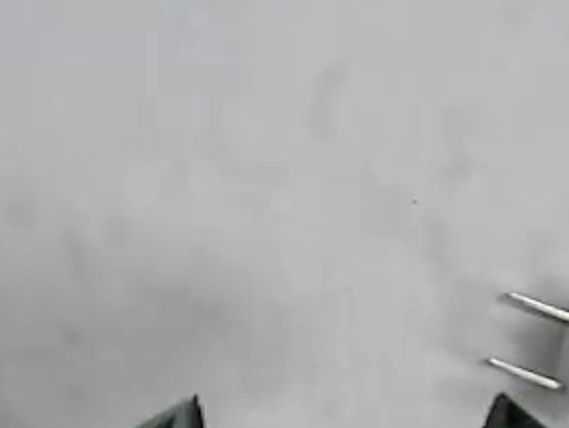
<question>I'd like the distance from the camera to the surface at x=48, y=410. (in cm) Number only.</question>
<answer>18.4</answer>
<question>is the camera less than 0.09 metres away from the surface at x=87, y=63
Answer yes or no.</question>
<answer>no</answer>
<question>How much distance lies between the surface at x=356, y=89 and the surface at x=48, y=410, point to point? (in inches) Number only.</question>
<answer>3.6</answer>
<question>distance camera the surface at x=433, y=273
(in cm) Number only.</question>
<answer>18.7</answer>
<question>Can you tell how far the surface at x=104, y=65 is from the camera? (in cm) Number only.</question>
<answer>19.8</answer>
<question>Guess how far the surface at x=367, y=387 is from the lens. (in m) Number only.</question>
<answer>0.183</answer>
